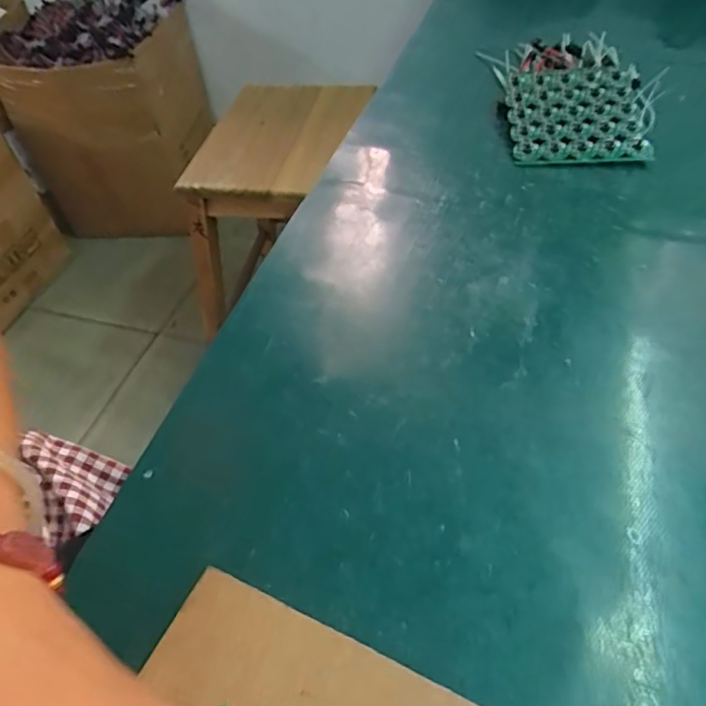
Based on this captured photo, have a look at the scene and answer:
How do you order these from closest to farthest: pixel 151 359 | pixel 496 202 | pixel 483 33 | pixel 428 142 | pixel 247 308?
pixel 247 308
pixel 496 202
pixel 428 142
pixel 483 33
pixel 151 359

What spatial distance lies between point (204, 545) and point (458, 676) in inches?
4.76

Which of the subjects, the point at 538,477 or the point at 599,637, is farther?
the point at 538,477

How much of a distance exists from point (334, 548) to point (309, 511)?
2.2cm

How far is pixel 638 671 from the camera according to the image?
215mm

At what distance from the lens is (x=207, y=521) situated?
0.844 feet

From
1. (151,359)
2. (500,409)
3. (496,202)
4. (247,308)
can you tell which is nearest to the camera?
(500,409)

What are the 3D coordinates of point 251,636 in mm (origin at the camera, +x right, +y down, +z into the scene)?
(-41, 114, 221)

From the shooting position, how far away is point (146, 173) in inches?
52.60

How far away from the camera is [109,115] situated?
1.280 m

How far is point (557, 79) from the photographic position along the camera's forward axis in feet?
1.588

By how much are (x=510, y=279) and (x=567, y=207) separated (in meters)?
0.092

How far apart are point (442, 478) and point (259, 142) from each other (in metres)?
0.811

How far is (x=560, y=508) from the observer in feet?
0.849

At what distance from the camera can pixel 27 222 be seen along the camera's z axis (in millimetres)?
1394

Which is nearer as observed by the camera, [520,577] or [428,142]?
[520,577]

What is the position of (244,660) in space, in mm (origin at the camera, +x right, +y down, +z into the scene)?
(-42, 120, 215)

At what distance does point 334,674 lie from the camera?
0.697 feet

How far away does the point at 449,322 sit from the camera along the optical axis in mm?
335

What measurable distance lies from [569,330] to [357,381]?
13.2cm

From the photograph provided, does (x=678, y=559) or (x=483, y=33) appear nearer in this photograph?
(x=678, y=559)

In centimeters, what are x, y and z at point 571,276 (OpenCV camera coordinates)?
(14.4, -5.0, 36.1)

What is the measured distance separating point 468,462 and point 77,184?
4.965 feet
